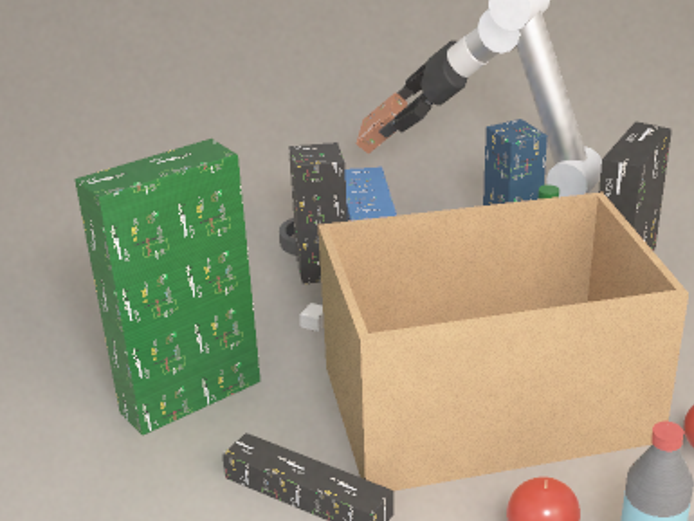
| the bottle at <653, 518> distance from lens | 1.04 m. |
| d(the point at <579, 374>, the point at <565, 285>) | 0.27 m. |
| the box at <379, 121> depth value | 1.86 m. |
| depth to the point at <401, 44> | 2.58 m. |
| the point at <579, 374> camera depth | 1.23 m. |
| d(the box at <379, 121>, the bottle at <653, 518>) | 0.99 m. |
